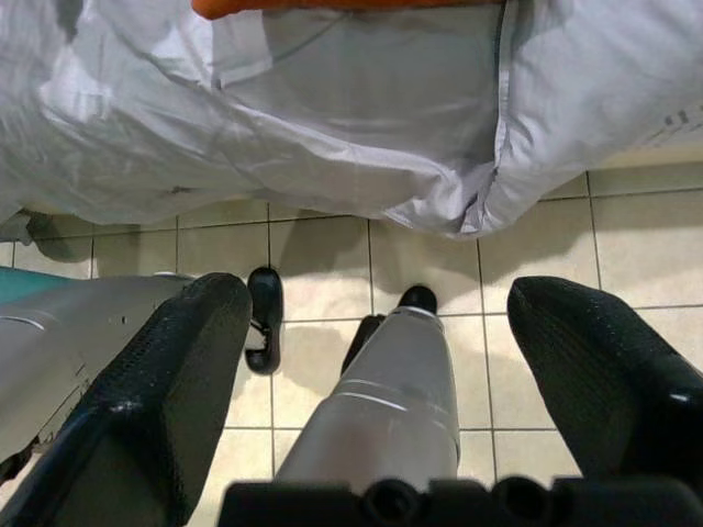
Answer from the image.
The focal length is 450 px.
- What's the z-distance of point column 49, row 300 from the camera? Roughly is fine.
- 0.31 m.
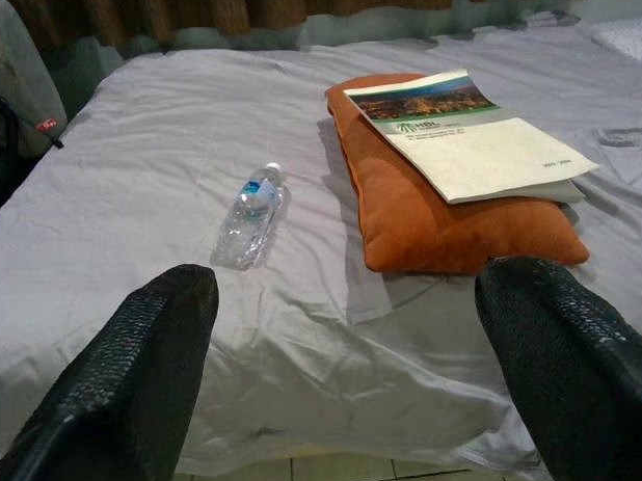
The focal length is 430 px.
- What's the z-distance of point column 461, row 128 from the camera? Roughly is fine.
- 0.56 m.
